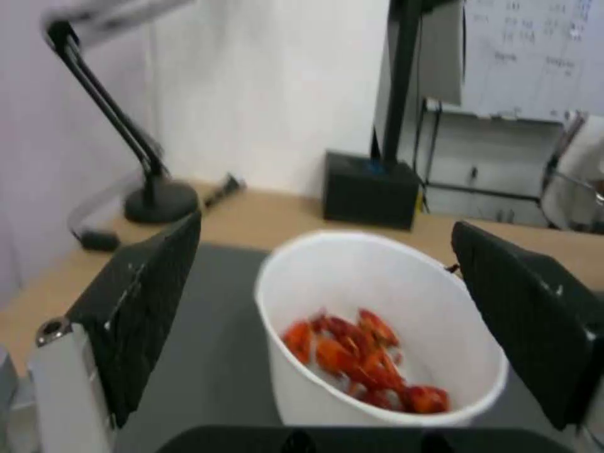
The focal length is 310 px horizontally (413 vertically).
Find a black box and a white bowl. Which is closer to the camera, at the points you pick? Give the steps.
Black box: at (363, 190), depth ≈ 65.3 cm
White bowl: at (340, 272), depth ≈ 39.6 cm
Compare the depths: 39.6 < 65.3
Closer to the camera: white bowl
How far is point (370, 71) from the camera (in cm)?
70.3
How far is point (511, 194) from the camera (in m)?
3.080
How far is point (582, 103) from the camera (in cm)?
279.5
